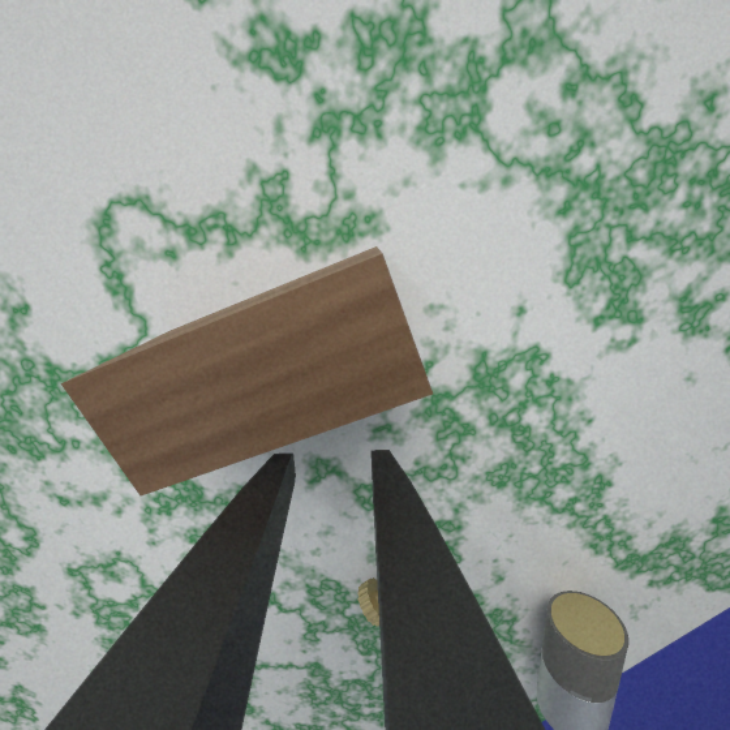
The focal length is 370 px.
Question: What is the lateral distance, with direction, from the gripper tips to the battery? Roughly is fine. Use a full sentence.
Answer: Compared with the fingertips, the battery sits off to the side by 10 cm right.

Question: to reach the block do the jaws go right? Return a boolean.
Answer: False

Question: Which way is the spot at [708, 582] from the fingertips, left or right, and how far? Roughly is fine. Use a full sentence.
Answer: With respect to the gripper tips, the lateral displacement of the spot at [708, 582] is 18 cm right.

